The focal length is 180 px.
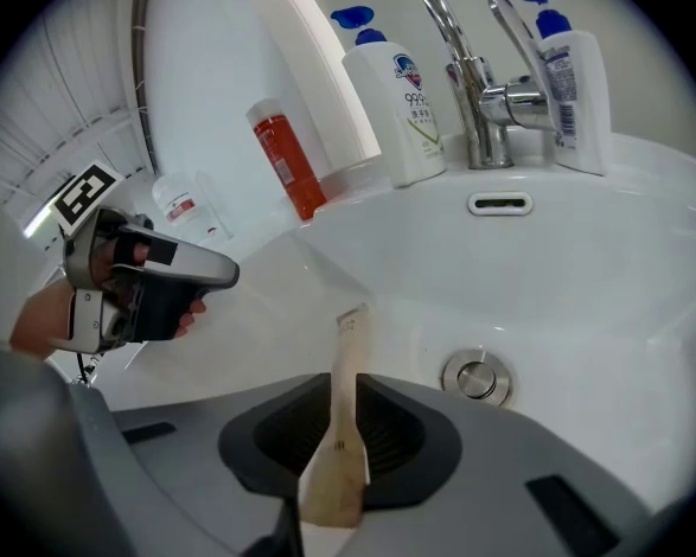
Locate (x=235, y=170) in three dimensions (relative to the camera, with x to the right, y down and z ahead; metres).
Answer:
(-0.398, -0.389, 0.522)

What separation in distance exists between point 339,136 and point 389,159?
0.759 ft

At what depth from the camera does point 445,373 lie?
6.41 inches

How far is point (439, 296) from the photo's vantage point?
0.192m

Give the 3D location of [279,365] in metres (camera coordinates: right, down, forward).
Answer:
(-0.100, 0.127, 0.236)

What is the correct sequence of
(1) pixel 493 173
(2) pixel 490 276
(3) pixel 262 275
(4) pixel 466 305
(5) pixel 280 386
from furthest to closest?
(3) pixel 262 275 → (4) pixel 466 305 → (2) pixel 490 276 → (1) pixel 493 173 → (5) pixel 280 386

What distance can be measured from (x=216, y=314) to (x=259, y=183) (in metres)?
0.450

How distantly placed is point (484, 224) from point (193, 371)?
391mm

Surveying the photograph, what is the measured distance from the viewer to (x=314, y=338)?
0.252m

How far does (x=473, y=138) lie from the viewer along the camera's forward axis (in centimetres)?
12.8

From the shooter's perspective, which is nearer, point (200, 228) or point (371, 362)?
point (371, 362)

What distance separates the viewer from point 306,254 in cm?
29.1

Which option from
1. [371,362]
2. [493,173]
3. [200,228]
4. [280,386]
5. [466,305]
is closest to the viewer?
[280,386]

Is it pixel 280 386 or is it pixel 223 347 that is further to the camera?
pixel 223 347

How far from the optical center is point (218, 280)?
0.431 feet

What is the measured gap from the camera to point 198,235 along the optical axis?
2.793 feet

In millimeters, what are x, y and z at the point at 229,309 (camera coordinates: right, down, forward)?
(-173, 45, 231)

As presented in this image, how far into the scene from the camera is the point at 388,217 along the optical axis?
7.38 inches

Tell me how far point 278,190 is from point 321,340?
0.429 meters

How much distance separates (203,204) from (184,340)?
3.393 feet

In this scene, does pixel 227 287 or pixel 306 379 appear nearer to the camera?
pixel 306 379

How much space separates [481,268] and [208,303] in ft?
1.095

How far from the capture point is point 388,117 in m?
0.129
